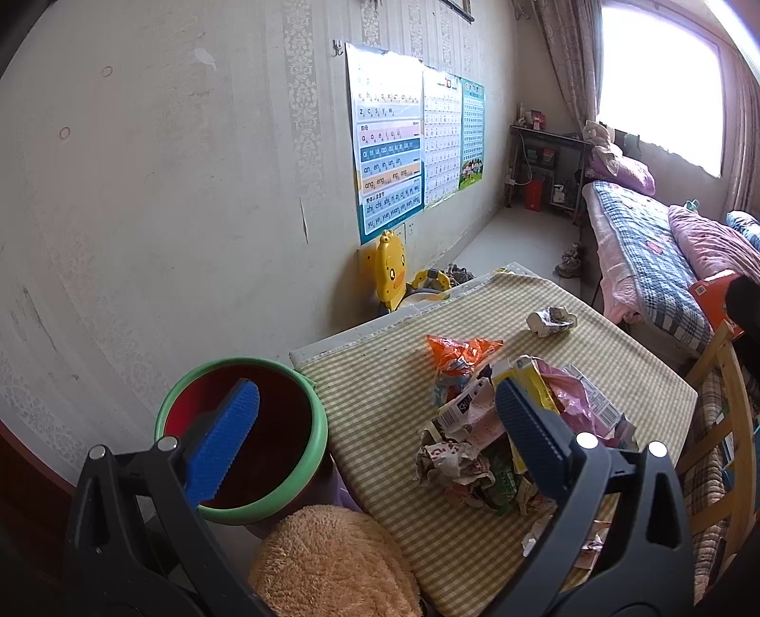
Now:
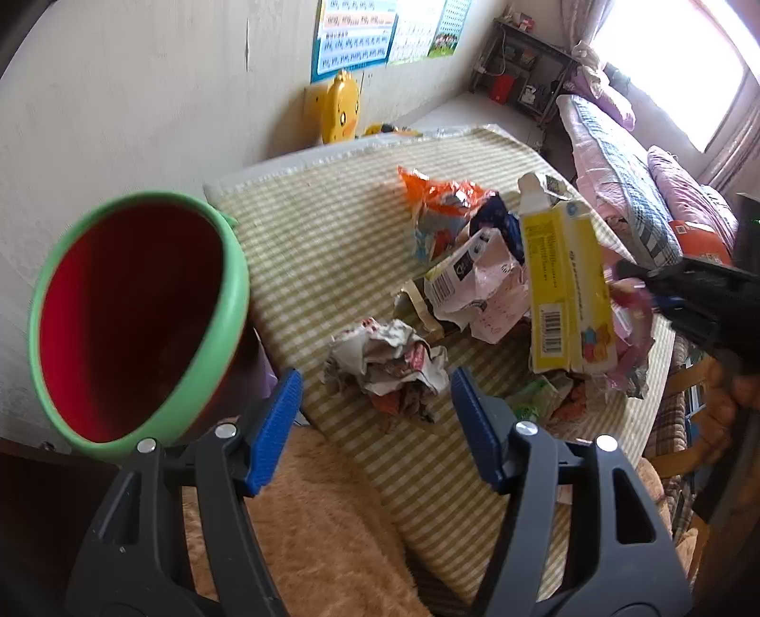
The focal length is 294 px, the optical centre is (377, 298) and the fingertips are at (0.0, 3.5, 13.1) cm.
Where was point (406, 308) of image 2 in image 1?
[428, 439]
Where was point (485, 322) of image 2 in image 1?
[475, 438]
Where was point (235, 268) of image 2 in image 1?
[319, 418]
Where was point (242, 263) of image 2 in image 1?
[323, 415]
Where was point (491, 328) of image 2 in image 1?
[478, 442]
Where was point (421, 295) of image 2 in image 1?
[436, 429]
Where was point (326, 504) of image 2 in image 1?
[363, 549]
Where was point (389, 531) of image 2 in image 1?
[406, 574]
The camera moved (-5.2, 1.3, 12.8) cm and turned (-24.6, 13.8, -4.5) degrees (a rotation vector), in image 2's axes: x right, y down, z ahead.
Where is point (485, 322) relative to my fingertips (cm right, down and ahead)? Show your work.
Match in image 1: (475, 438)
Lens distortion: too large to triangulate
Depth by eye: about 19.0 cm
Right of the camera: about 7.3 cm
Down from the camera: about 1.6 cm
Offset = (right, down, depth) - fingertips = (7.3, 1.6, 19.0) - (0.0, 3.5, 13.1) = (7.3, -1.9, 5.9) cm
Between the fingers? no
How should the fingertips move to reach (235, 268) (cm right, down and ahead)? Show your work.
Match in image 1: (319, 418)
Lens distortion: too large to triangulate
Depth by eye: about 18.5 cm
Right of the camera: about -9.8 cm
Down from the camera: about -2.1 cm
Offset = (right, down, depth) - fingertips = (-9.8, -2.1, 18.5) - (0.0, 3.5, 13.1) = (-9.8, -5.6, 5.4) cm
Between the fingers? no
